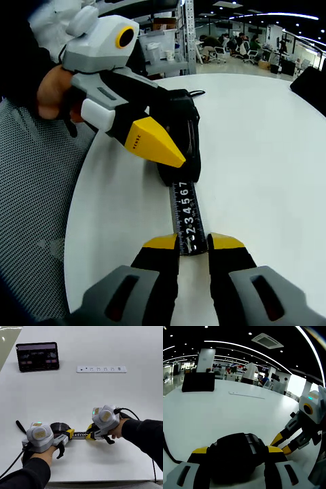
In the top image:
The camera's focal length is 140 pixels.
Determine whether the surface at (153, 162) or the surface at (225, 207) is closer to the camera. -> Looks like the surface at (225, 207).
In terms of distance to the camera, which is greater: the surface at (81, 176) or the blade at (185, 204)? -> The surface at (81, 176), it's more distant.
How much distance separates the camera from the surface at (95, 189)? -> Somewhere near 182 mm.
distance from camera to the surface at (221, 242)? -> About 81 mm from the camera.
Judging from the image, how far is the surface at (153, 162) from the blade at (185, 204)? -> Around 82 mm.
